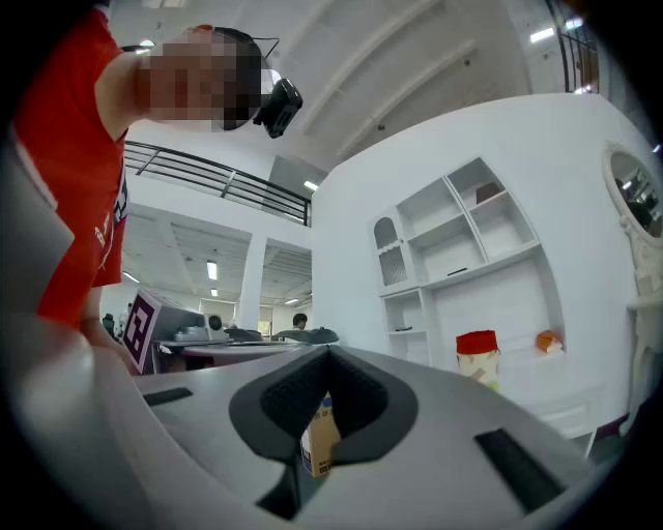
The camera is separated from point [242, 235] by 2.07 metres.
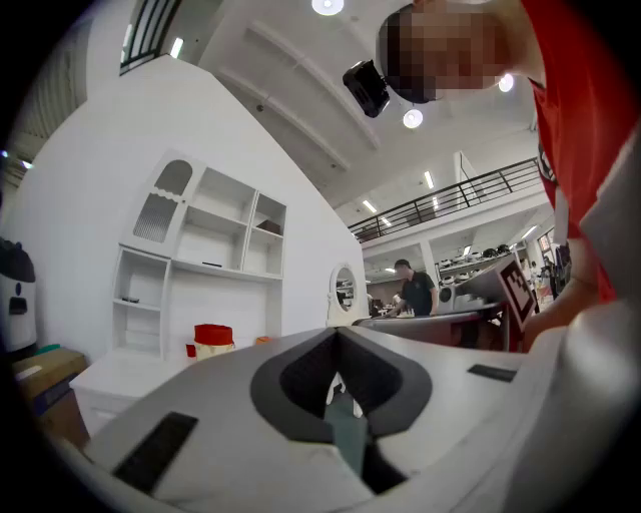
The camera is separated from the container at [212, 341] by 0.53 metres.
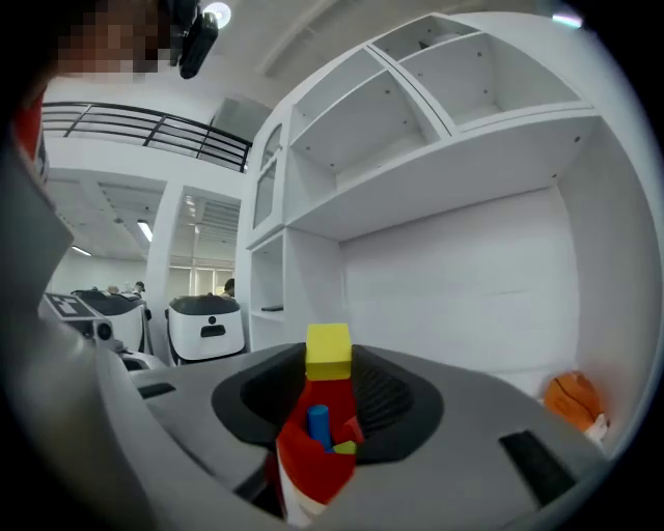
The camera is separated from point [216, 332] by 0.84 metres.
